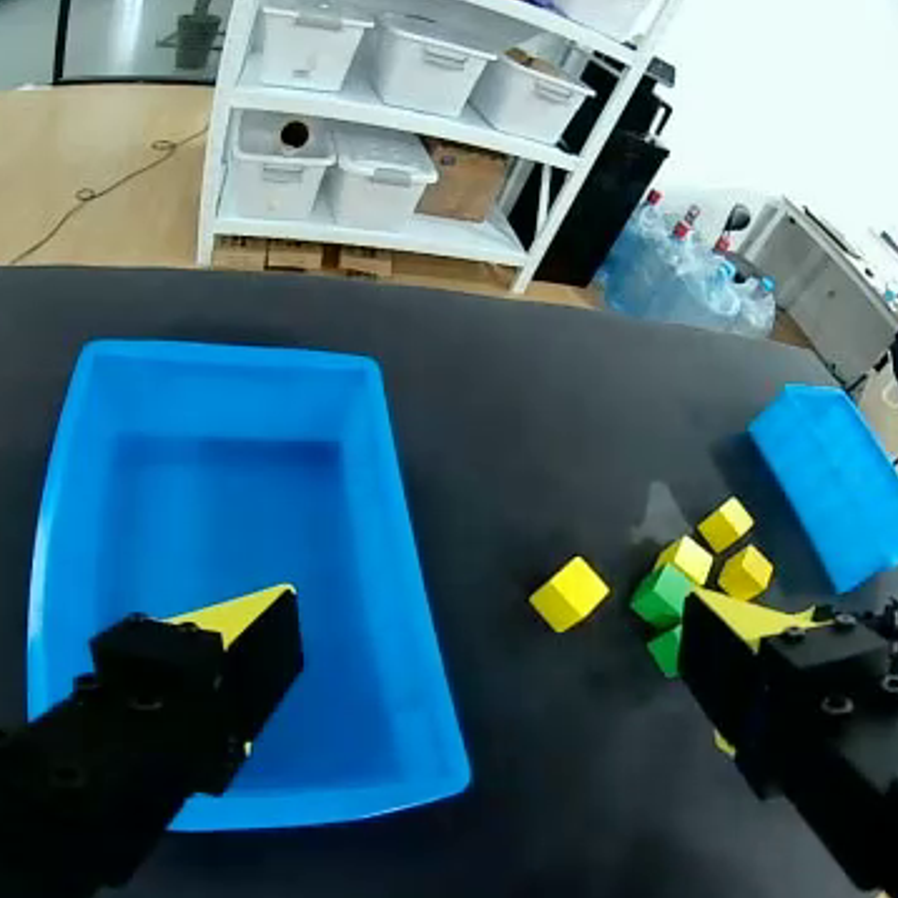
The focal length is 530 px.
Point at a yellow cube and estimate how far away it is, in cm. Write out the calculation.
Position in the image: (573, 593)
Endpoints: (545, 617), (596, 572)
Size in the image = √((596 - 545)² + (617 - 572)²) = 68 px
Physical size ≈ 4.1 cm
Distance from the camera = focal length · physical size / size in the image = 530 · 4.1 / 68 = 32.0 cm
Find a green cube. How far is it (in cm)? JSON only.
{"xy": [660, 593], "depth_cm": 31.6}
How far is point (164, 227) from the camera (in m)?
1.383
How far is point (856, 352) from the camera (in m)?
2.391
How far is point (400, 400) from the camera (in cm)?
37.6
